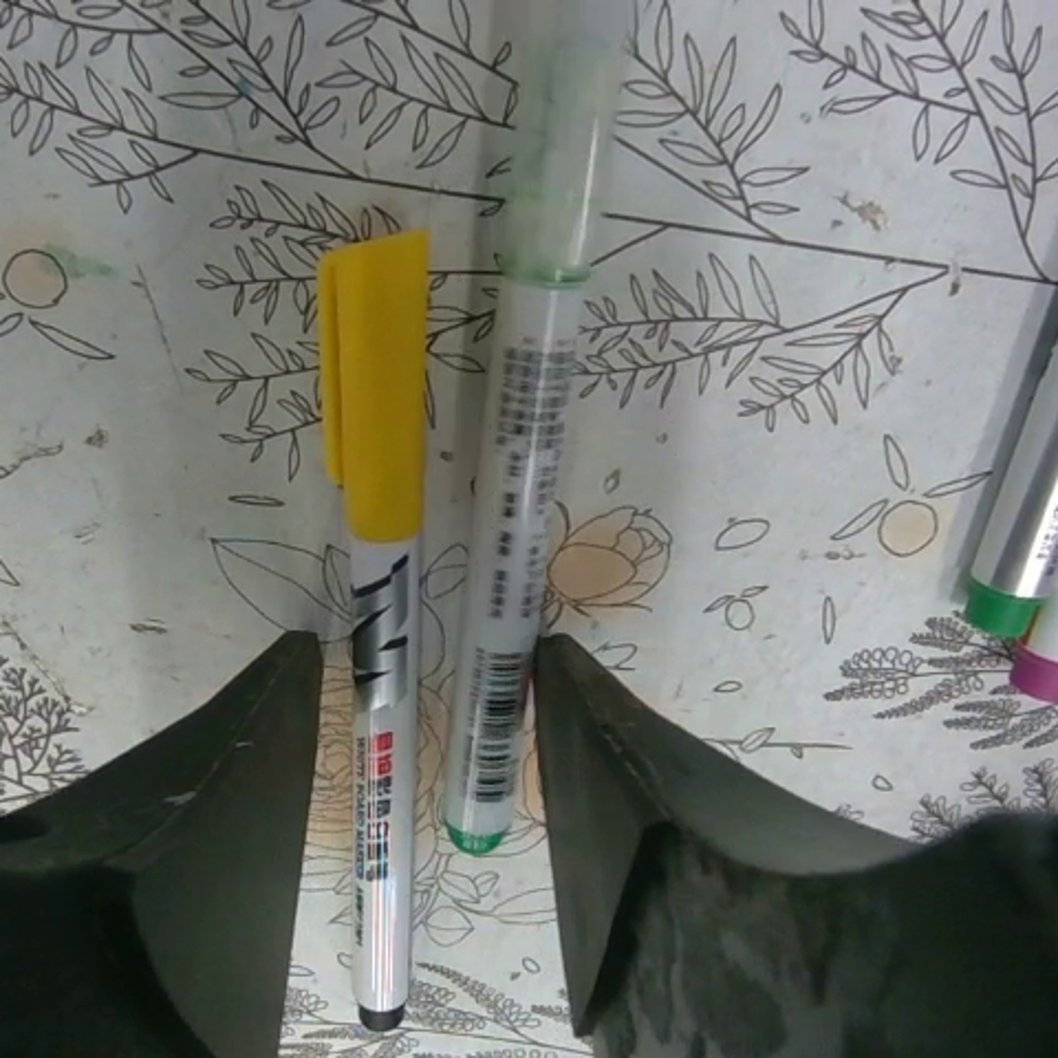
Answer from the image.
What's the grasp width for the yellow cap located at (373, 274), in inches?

Probably around 0.6 in.

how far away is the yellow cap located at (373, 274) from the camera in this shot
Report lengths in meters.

Depth: 0.119 m.

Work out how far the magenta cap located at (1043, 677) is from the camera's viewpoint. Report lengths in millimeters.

The depth is 145 mm.

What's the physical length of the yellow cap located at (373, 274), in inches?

Roughly 1.6 in.

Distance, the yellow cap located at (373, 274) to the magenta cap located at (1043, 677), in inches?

It's about 4.6 in.

